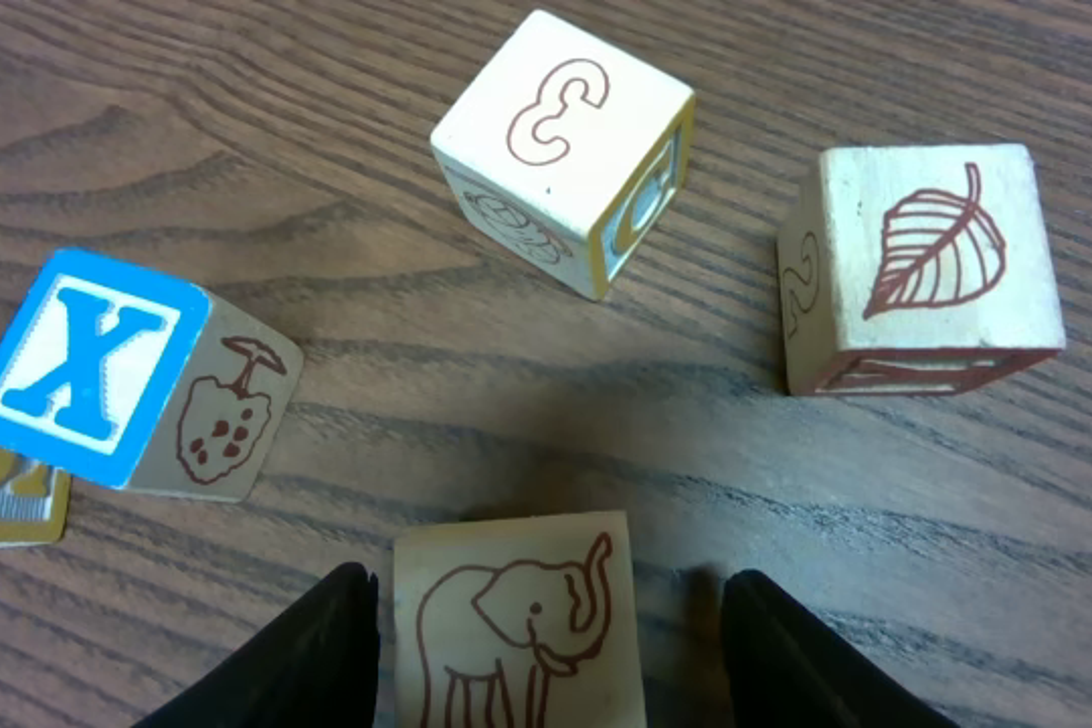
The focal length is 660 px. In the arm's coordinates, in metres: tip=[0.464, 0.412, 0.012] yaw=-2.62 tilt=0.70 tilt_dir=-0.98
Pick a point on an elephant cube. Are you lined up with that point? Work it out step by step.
Elephant cube: at (516, 589)
Spot straight below the gripper: (565, 601)
Gap right in the image ≈ -0.005 m
Gap up in the image ≈ 0.003 m
Image right, in the arm's axes = (cos(yaw), sin(yaw)) = (cos(-2.62), sin(-2.62)) = (-0.867, -0.498)
Image up, in the arm's axes = (-sin(yaw), cos(yaw)) = (0.498, -0.867)
Move = gap right × image right + gap up × image up = -0.005 × (-0.867, -0.498) + 0.003 × (0.498, -0.867) = (0.006, 0.000) m
New position = tip + move = (0.464, 0.412) + (0.006, 0.000) = (0.470, 0.412) m
Distance to move = √(0.006² + 0.000²) = 0.006 m
Lined up (within 0.02 m)? 0.006 < 0.02, so yes
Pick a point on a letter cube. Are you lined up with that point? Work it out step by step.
Letter cube: at (134, 391)
Spot straight below the gripper: (565, 601)
Gap right in the image ≈ -0.061 m
Gap up in the image ≈ 0.029 m
Image right, in the arm's axes = (cos(yaw), sin(yaw)) = (cos(-2.62), sin(-2.62)) = (-0.867, -0.498)
Image up, in the arm's axes = (-sin(yaw), cos(yaw)) = (0.498, -0.867)
Move = gap right × image right + gap up × image up = -0.061 × (-0.867, -0.498) + 0.029 × (0.498, -0.867) = (0.067, 0.005) m
New position = tip + move = (0.464, 0.412) + (0.067, 0.005) = (0.531, 0.417) m
Distance to move = √(0.067² + 0.005²) = 0.067 m
Lined up (within 0.02 m)? 0.067 ≥ 0.02, so no
